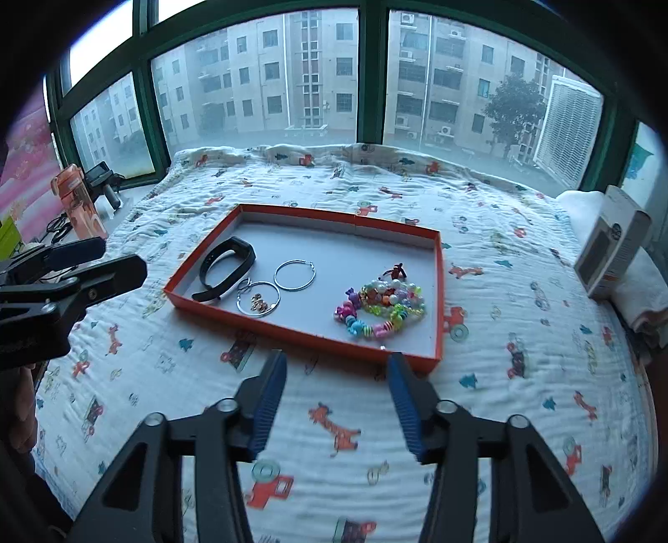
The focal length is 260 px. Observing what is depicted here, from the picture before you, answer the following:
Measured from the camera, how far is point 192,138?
54.2 cm

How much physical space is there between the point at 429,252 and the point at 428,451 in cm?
29.9

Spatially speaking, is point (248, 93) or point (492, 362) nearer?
point (492, 362)

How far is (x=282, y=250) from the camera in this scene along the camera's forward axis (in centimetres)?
33.0

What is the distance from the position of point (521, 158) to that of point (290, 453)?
2.297 ft

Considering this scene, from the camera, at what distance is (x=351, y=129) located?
491mm

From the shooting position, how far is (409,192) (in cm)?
43.7

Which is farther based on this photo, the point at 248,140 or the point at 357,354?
the point at 248,140

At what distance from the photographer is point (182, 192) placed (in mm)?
473

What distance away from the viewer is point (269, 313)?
263 millimetres

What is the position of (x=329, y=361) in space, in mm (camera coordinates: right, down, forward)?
(-6, 66, 228)

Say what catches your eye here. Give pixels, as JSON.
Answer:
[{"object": "white box", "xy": [611, 242]}]

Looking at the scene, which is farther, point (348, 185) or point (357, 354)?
point (348, 185)

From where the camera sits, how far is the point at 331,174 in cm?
47.6

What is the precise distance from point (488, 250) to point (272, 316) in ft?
1.036

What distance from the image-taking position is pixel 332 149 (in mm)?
494

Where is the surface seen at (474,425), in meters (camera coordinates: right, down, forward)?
(0.043, 0.042, 0.063)

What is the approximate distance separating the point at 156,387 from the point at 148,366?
1.18 inches
